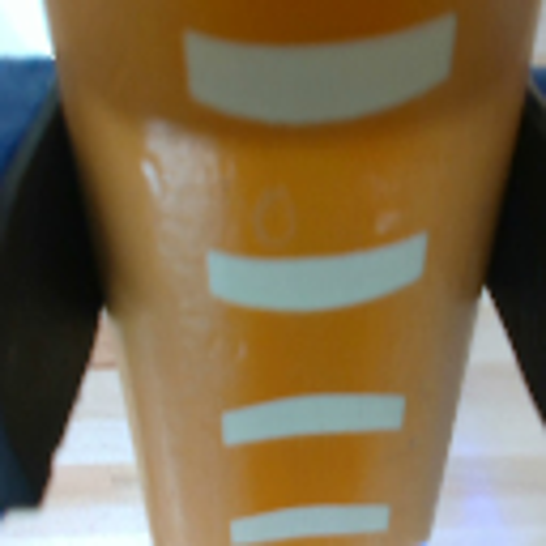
| camera-to-point x=501, y=356 distance | 12.7 inches |
| point x=121, y=420-point x=121, y=505 closer to camera | point x=121, y=420 |
| camera-to-point x=492, y=501 distance | 16.1 inches |
| camera depth of point x=91, y=437 | 14.6 inches |
